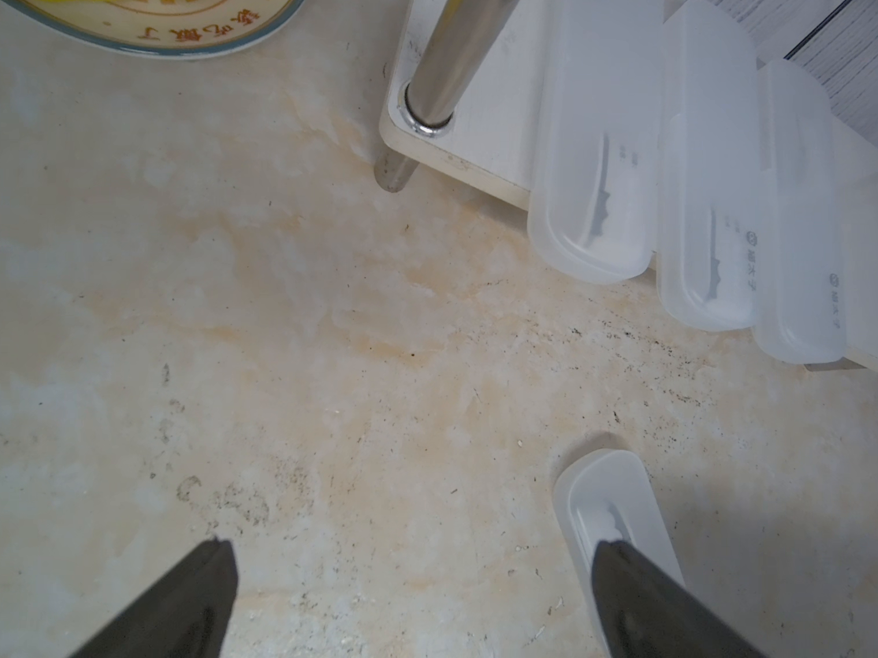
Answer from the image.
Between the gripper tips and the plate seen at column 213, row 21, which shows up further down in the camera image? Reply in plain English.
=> The gripper tips are further down in the camera image.
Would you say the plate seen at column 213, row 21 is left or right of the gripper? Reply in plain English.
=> Confirmed: left.
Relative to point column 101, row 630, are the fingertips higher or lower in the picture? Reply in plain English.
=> In the picture, the fingertips appear higher than point column 101, row 630.
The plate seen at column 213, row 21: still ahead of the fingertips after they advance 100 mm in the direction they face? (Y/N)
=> Y
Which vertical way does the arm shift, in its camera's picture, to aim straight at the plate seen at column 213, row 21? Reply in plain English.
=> Nudge it up.
